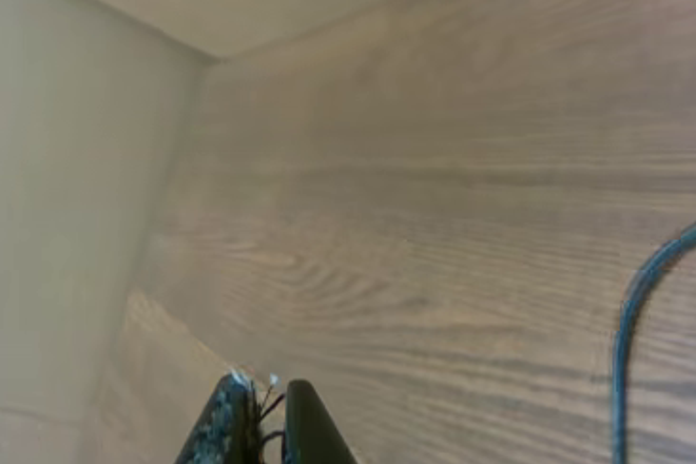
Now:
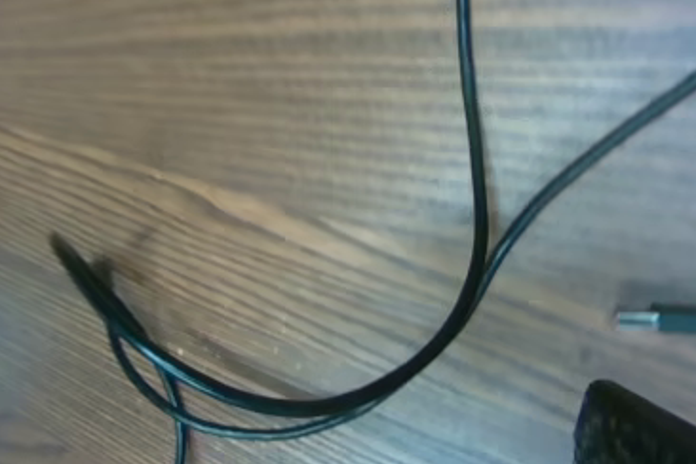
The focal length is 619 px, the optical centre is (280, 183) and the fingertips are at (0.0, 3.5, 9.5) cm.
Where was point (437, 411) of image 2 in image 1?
out of view
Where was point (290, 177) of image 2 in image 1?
out of view
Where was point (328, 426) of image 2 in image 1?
out of view
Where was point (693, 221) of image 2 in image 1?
out of view
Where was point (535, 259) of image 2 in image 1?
out of view
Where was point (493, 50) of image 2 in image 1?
[645, 452]
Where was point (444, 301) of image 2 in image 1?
out of view
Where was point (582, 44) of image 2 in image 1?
out of view
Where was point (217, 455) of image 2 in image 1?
out of view
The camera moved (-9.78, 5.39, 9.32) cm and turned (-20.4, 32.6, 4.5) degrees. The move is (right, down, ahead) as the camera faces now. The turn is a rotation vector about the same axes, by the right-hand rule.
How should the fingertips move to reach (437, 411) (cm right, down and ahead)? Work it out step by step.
Match in image 1: out of view, so can't triangulate
Depth ≈ 25.0 cm
Right of the camera = (x - centre x) · depth / focal length = (437 - 280) · 25.0 / 619 = 6.3 cm
Down from the camera = (y - centre y) · depth / focal length = (411 - 183) · 25.0 / 619 = 9.2 cm
From the fingertips = (right, down, depth) - fingertips = (6.3, 9.2, 25.0) - (0.0, 3.5, 9.5) = (6.3, 5.7, 15.5) cm
Between the fingers? no
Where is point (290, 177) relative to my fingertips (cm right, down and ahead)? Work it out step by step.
Match in image 1: out of view, so can't triangulate
Depth ≈ 28.3 cm
Right of the camera = (x - centre x) · depth / focal length = (290 - 280) · 28.3 / 619 = 0.5 cm
Down from the camera = (y - centre y) · depth / focal length = (177 - 183) · 28.3 / 619 = -0.3 cm
From the fingertips = (right, down, depth) - fingertips = (0.5, -0.3, 28.3) - (0.0, 3.5, 9.5) = (0.5, -3.8, 18.8) cm
Between the fingers? no
